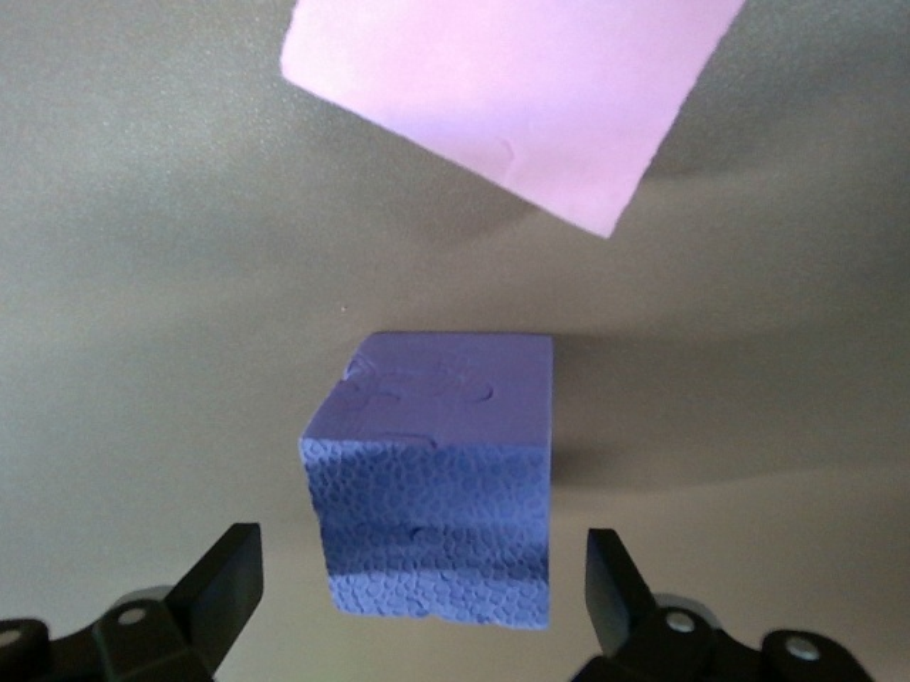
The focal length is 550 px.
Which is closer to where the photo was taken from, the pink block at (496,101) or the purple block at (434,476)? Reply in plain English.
Comparing how far the pink block at (496,101) and the purple block at (434,476) are from the camera, the nearer is the pink block.

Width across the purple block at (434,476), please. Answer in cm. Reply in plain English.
For the purple block at (434,476), the width is 6 centimeters.

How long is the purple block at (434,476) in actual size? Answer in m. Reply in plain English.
The object referred to as the purple block at (434,476) is roughly 0.08 meters long.

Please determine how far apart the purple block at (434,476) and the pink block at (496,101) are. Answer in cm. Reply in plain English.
The segment joining the purple block at (434,476) and the pink block at (496,101) has a length of 8 centimeters.

